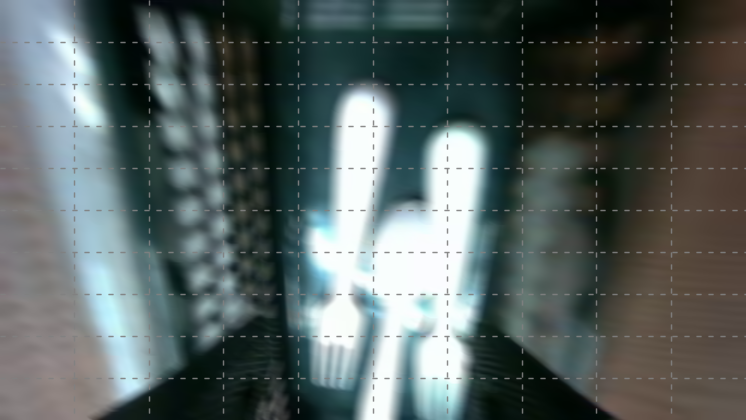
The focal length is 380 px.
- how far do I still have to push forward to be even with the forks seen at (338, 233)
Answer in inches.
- 3.7 inches
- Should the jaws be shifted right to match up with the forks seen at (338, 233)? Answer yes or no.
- No
